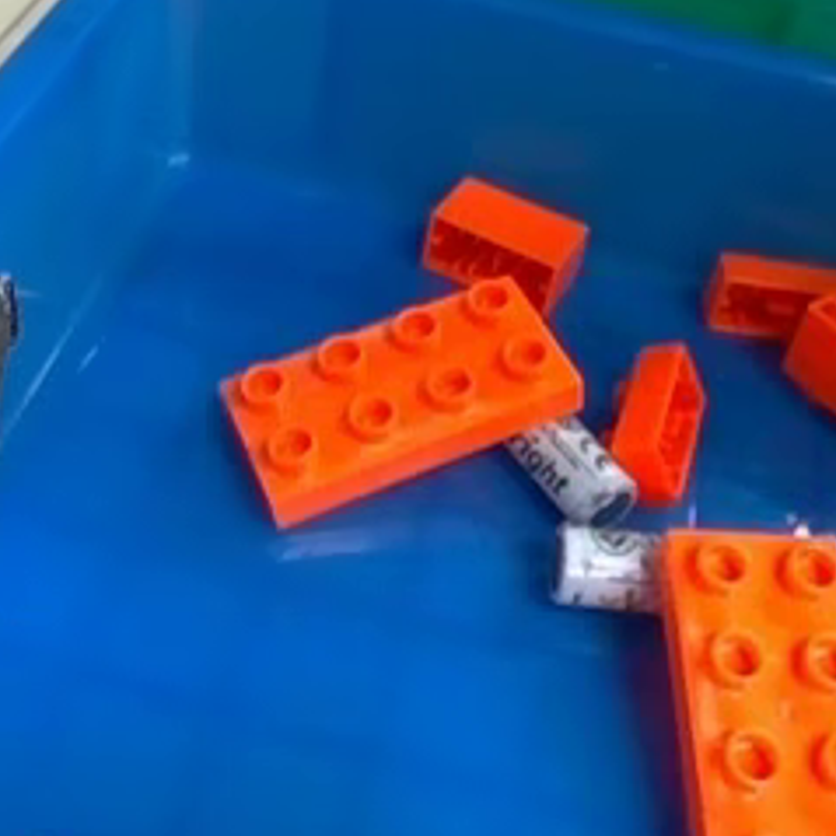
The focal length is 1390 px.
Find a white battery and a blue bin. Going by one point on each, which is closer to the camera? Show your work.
White battery: at (557, 456), depth ≈ 25.2 cm
Blue bin: at (348, 788), depth ≈ 20.8 cm
Depths: 20.8 < 25.2
Closer: blue bin
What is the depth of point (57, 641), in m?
0.220
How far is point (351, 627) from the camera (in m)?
0.231
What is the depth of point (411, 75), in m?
0.304
